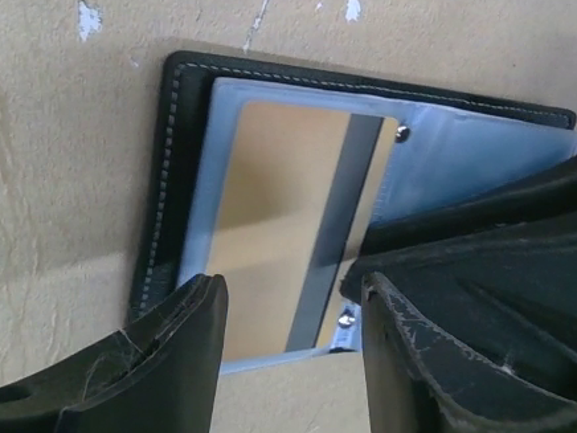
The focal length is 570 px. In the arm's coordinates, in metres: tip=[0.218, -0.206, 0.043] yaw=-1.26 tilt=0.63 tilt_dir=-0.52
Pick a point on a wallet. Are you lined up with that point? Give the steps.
Wallet: pixel (306, 156)
Spot straight below the gripper: (251, 241)
Offset right in the image ~ 0.017 m
Offset up in the image ~ 0.024 m
Image right, in the arm's axes = (cos(yaw), sin(yaw)) = (cos(-1.26), sin(-1.26)) = (0.306, -0.952)
Image up, in the arm's axes = (-sin(yaw), cos(yaw)) = (0.952, 0.306)
Move = offset right * image right + offset up * image up = 0.017 * (0.306, -0.952) + 0.024 * (0.952, 0.306) = (0.028, -0.009) m
Target = tip + move = (0.218, -0.206) + (0.028, -0.009) = (0.246, -0.215) m
Distance to move = sqrt(0.028**2 + (-0.009)**2) = 0.029 m
Lined up (within 0.02 m)? 0.029 >= 0.02, so no
